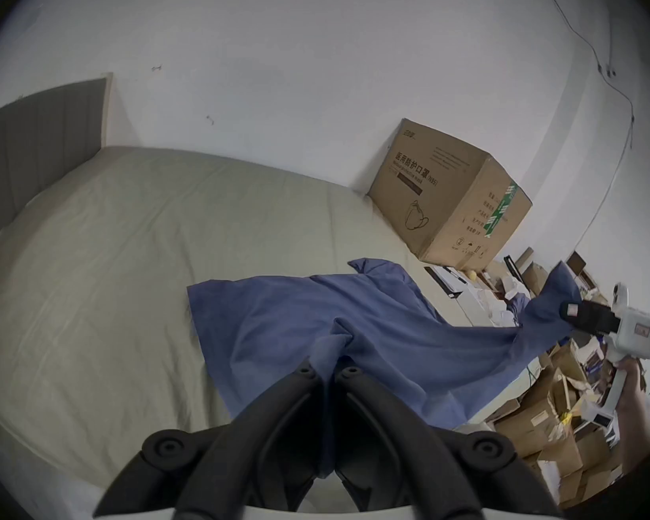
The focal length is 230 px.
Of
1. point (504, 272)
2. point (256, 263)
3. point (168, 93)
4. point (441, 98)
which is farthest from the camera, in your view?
point (504, 272)

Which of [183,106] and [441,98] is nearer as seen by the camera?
[183,106]

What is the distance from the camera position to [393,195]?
3.488ft

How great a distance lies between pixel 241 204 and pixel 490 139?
1644 millimetres

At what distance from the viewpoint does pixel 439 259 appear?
0.879 meters

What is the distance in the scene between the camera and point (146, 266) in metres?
0.358

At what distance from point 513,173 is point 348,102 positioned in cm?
157.7

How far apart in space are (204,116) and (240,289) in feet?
2.976

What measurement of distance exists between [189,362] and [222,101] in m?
1.034

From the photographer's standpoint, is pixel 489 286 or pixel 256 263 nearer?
pixel 256 263

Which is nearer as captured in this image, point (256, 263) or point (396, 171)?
point (256, 263)

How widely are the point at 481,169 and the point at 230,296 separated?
0.841m

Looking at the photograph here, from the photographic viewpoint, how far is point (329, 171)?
3.769ft

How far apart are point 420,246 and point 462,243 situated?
0.202 m

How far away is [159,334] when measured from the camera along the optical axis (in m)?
0.282

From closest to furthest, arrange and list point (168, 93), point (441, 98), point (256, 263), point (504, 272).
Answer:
point (256, 263), point (168, 93), point (441, 98), point (504, 272)

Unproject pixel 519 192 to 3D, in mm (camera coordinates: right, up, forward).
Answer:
(849, 300, 713)

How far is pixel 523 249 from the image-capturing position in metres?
2.021

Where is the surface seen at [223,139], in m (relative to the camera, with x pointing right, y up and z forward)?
(-0.480, 0.571, 0.901)

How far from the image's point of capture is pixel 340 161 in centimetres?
112.5

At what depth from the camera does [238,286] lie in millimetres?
405

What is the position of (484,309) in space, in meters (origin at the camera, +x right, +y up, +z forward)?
(0.543, -0.169, 0.629)

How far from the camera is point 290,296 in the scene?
0.429m
